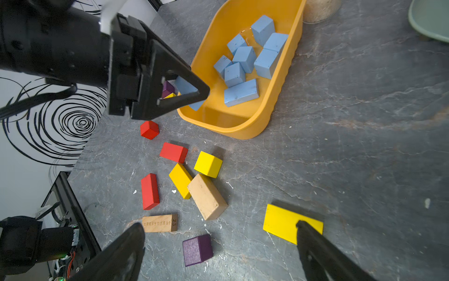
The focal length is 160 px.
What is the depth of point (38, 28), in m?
0.106
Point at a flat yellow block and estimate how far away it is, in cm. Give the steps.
Location: (282, 221)
Edges: (287, 240), (296, 213)
Span in pixels = sqrt((296 - 287)^2 + (240 - 213)^2) = 28 px
True span ≈ 3.1 cm
Depth = focal length * true span / span in pixels = 160 * 3.1 / 28 = 17.7 cm
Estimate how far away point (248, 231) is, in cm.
21.4
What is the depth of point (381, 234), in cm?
15.5
